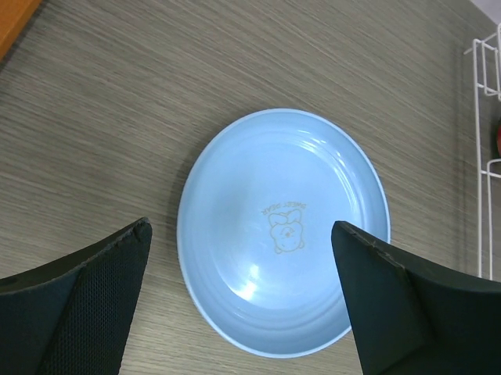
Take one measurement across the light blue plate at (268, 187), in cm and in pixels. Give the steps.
Actual size ~ 19.5 cm
Edges: (230, 341), (327, 121)
Size in the image = sqrt((327 - 230)**2 + (341 - 121)**2) = 240 px
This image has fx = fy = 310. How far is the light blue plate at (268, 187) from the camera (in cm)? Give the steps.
Depth = focal length * actual size / size in the image = 310 * 19.5 / 240 = 25.2 cm
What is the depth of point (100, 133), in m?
0.222
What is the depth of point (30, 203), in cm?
20.1
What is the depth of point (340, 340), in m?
0.286
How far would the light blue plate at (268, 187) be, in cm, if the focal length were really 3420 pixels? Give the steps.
Depth = focal length * actual size / size in the image = 3420 * 19.5 / 240 = 277.9 cm
